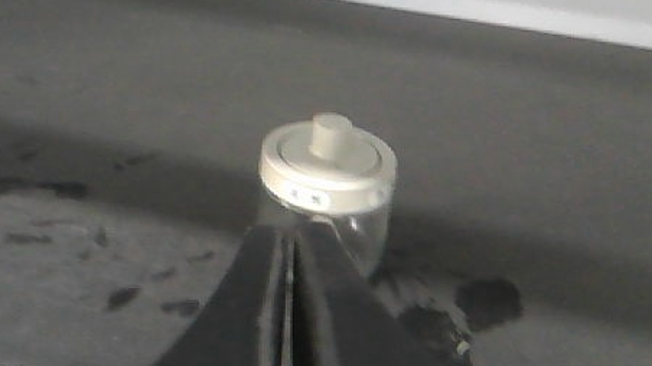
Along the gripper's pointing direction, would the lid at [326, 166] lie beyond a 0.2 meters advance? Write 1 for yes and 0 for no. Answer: 1
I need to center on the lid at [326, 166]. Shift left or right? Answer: Right, that's it.
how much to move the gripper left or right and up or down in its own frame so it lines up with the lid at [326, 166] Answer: It's 0.020 meters to the right and 0.111 meters down in the gripper's frame.
